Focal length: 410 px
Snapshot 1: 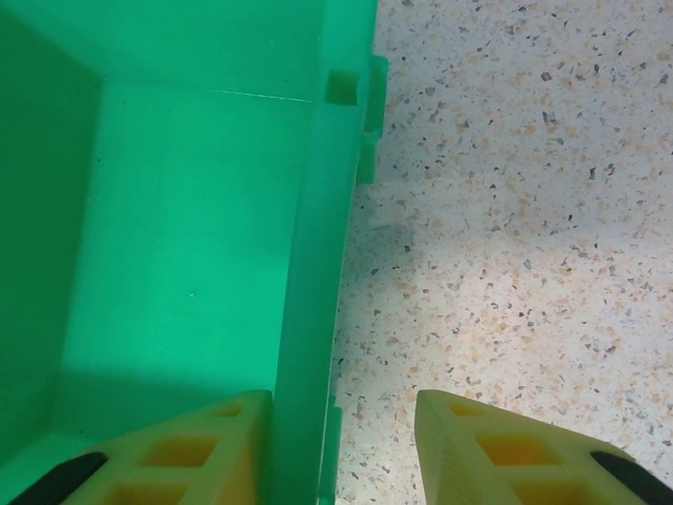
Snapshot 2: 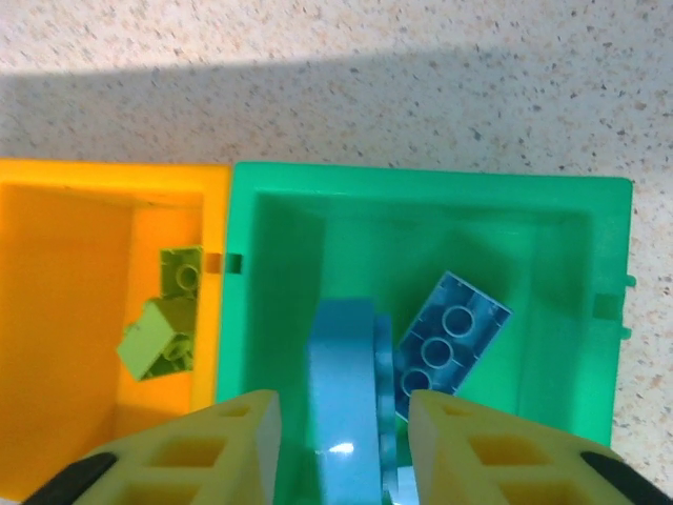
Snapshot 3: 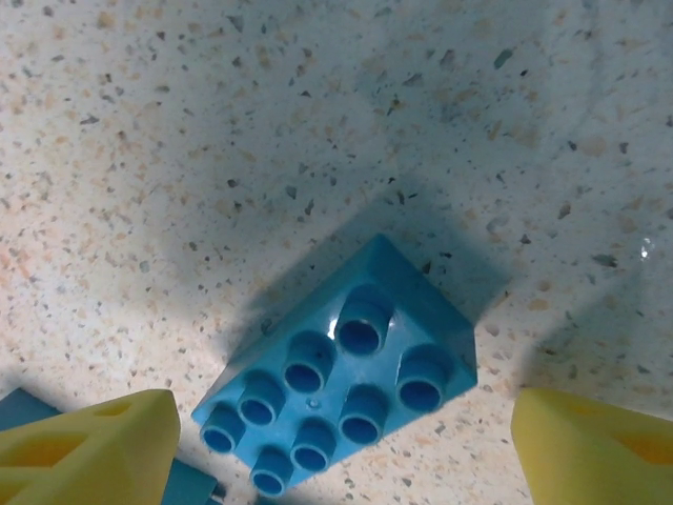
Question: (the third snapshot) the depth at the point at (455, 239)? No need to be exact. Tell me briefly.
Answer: Depth: 0.09 m.

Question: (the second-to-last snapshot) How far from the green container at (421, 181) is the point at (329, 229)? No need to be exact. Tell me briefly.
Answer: Straight line: 0.09 m.

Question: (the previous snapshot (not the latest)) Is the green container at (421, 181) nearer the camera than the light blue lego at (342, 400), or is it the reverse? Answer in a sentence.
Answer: I'd say the light blue lego.

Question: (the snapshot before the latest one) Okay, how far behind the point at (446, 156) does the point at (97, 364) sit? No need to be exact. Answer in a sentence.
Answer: The point at (97, 364) is farther by 0.03 m.

